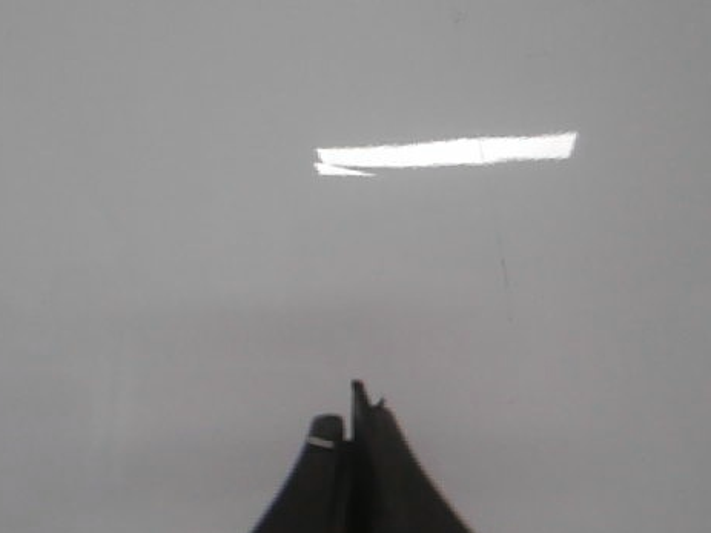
The point at (562, 157) lies at roughly 0.345 m from the camera.
The direct distance between the point at (662, 300) and the point at (470, 278) works out to 0.088 m.
The point at (195, 344) appears at a camera distance of 0.357 m.
The range from the camera to the point at (315, 248) is 0.351 m.
The distance between the lens and the point at (470, 278) is 0.350 m.
In camera coordinates, the point at (350, 395) has a depth of 0.357 m.
Relative to the camera, the point at (662, 300) sits at a depth of 0.350 m.
